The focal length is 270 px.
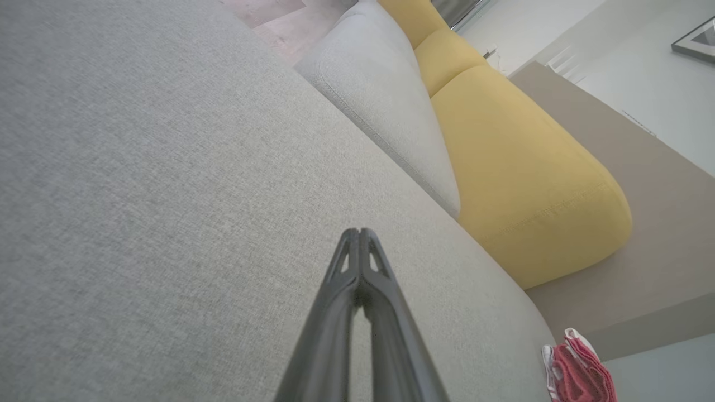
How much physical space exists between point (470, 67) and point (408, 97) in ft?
2.866

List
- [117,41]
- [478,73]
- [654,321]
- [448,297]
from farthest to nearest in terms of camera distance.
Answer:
[478,73], [654,321], [448,297], [117,41]

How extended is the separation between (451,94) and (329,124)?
125.6cm

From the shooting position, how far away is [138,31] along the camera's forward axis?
210mm

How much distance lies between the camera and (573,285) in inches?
30.84

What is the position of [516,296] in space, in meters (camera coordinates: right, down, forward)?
(0.326, 0.172, 0.554)

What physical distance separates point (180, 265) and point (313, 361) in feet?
0.418

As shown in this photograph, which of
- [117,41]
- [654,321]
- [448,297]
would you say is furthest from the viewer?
[654,321]

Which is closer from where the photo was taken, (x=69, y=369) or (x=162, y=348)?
(x=69, y=369)

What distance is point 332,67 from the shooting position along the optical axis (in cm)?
59.7

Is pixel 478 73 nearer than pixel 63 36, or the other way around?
pixel 63 36

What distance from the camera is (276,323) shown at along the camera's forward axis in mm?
169

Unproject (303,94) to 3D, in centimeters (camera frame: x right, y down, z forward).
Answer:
(-7.1, -15.5, 35.5)

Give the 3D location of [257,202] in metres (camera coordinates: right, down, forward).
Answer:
(-0.074, -0.007, 0.201)

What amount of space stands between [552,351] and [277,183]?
0.534 meters

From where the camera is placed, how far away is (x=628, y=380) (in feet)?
2.443

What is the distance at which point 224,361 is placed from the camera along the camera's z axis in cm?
14.1

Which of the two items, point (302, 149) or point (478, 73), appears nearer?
point (302, 149)

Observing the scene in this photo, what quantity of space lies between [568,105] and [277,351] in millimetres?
1544

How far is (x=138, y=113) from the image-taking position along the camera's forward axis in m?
0.172

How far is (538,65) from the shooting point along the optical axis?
5.051ft

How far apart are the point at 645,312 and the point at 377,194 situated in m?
0.792

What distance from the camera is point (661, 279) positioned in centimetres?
64.3
